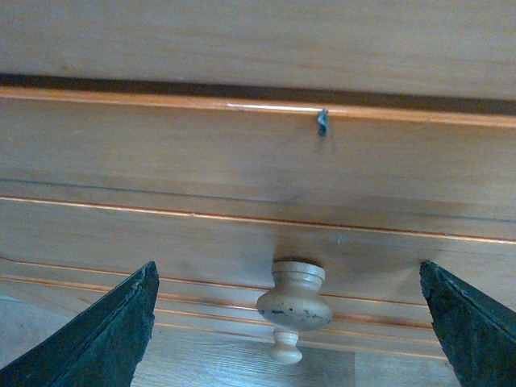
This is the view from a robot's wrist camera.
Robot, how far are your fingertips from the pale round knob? 1 cm
